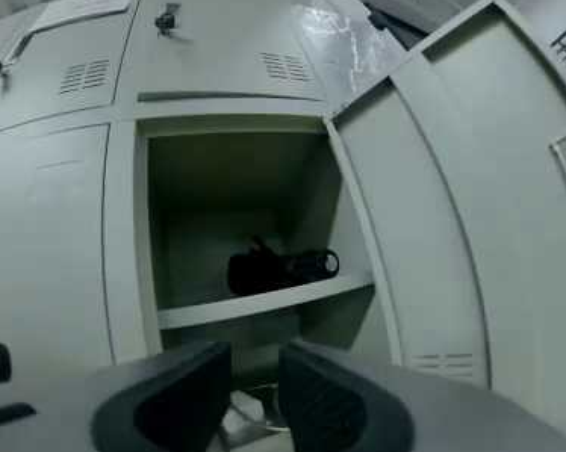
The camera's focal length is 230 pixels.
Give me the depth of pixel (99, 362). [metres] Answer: 0.138 metres
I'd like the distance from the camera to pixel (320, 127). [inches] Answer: 12.3 inches
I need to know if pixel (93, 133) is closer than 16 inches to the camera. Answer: yes
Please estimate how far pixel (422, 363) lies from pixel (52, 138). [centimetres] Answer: 48.7 centimetres
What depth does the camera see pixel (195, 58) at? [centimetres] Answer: 26.0 centimetres
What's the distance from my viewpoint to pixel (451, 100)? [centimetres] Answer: 19.0 centimetres
